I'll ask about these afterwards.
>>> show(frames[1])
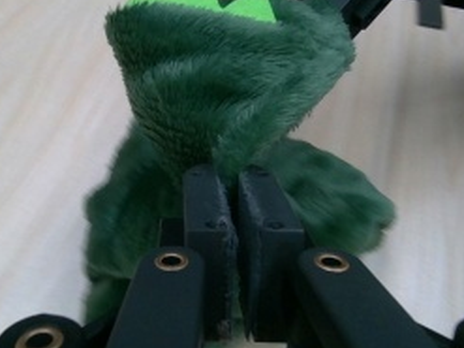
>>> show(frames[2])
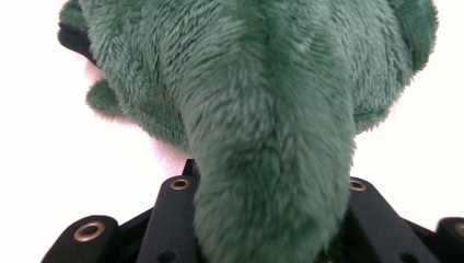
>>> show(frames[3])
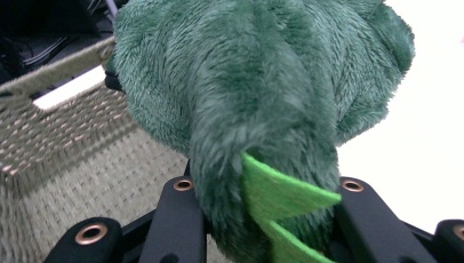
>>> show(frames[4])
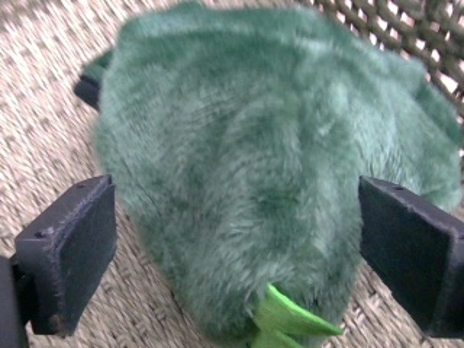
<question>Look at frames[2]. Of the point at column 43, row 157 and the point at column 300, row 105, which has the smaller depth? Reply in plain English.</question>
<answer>Of the point at column 300, row 105 and the point at column 43, row 157, the one nearer the lens is the point at column 300, row 105.</answer>
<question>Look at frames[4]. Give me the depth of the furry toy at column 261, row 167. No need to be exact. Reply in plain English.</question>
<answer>Relative to the camera, the furry toy at column 261, row 167 sits at a depth of 87 mm.</answer>
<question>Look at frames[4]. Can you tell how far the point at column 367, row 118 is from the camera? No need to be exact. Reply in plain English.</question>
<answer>From where the picture was taken, the point at column 367, row 118 is about 105 mm away.</answer>
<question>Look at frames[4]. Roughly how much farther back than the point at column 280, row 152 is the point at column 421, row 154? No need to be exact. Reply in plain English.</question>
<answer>From the viewpoint, the point at column 421, row 154 is farther than the point at column 280, row 152 by approximately 27 mm.</answer>
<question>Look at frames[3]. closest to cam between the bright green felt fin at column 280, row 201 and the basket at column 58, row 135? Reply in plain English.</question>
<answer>Between the bright green felt fin at column 280, row 201 and the basket at column 58, row 135, the one more in the foreground is the bright green felt fin.</answer>
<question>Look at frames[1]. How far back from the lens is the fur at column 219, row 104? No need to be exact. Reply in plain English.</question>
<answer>The camera sees the fur at column 219, row 104 at a depth of 113 mm.</answer>
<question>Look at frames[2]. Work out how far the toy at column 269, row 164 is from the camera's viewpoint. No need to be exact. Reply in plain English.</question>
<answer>The z-distance from the camera to the toy at column 269, row 164 is 61 mm.</answer>
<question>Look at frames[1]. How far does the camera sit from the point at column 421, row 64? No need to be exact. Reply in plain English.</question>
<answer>The estimated depth of the point at column 421, row 64 from the camera is 330 mm.</answer>
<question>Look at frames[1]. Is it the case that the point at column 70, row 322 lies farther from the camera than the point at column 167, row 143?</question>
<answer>no</answer>
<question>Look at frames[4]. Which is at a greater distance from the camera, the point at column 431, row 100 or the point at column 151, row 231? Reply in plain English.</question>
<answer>Comparing how far the point at column 431, row 100 and the point at column 151, row 231 are from the camera, the farther is the point at column 431, row 100.</answer>
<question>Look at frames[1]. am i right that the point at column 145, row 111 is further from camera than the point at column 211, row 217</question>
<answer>yes</answer>
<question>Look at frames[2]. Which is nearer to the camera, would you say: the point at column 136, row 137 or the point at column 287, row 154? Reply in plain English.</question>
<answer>Of the point at column 136, row 137 and the point at column 287, row 154, nearest the camera position is the point at column 287, row 154.</answer>
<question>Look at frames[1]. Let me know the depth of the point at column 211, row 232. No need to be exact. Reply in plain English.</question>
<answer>The distance from the camera to the point at column 211, row 232 is 79 mm.</answer>
